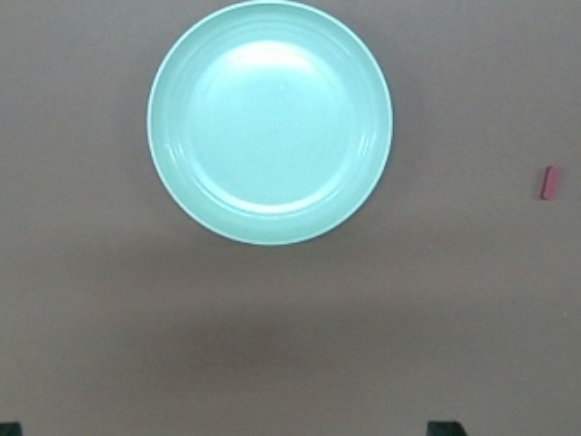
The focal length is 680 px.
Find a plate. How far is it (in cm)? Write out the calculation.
Location: (270, 111)
Edges: (148, 122), (391, 122)
Apparent size = 391 - 148 = 243 px
Physical size ~ 19.5 cm
Distance from the camera = focal length * physical size / apparent size = 680 * 19.5 / 243 = 54.6 cm
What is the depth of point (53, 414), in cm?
61.0
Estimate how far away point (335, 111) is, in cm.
56.3
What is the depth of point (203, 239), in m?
0.587
